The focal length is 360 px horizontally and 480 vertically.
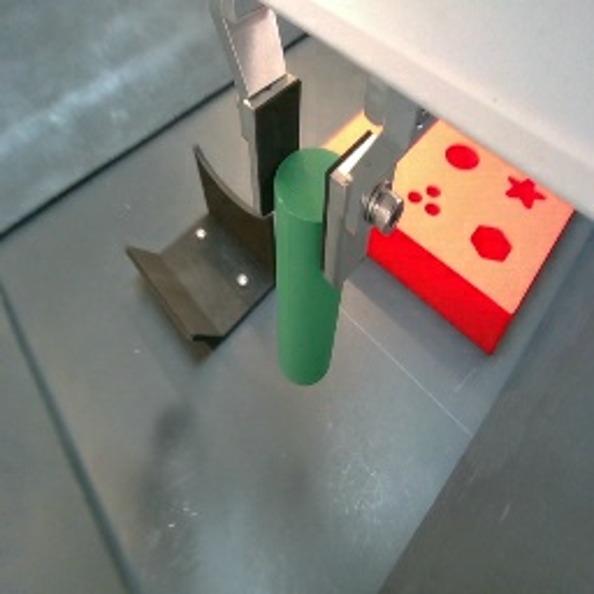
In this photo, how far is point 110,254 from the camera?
1.383 ft

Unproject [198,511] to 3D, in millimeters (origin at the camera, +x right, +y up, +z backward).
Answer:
(-72, -127, -284)

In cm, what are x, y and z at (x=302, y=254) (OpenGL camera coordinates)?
(0.5, 1.3, -14.3)

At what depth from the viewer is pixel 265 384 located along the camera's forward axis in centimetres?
33.2

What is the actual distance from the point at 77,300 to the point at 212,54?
355mm

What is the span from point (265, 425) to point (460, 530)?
0.16m

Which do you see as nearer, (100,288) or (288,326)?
(288,326)

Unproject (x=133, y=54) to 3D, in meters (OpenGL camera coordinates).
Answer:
(-0.226, 0.262, -0.517)

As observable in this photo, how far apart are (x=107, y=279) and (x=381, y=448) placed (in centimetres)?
31.8

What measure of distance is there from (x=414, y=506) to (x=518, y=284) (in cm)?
16.4

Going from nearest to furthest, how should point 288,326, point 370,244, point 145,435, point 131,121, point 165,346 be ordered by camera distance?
point 288,326, point 145,435, point 165,346, point 370,244, point 131,121

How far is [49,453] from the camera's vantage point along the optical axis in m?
0.29

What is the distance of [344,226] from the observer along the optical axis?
0.12m

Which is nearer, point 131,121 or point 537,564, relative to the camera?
point 537,564

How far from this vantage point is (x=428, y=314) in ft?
1.16

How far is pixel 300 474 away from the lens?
29.2 cm

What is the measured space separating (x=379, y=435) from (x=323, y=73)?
0.45m

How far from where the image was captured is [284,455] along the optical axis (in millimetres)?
300

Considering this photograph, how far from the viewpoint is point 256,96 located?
12.8 cm

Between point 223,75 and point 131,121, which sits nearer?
point 131,121

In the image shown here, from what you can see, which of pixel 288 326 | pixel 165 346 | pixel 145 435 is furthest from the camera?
pixel 165 346

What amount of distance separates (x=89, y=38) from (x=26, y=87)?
9.5cm

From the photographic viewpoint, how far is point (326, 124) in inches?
20.26
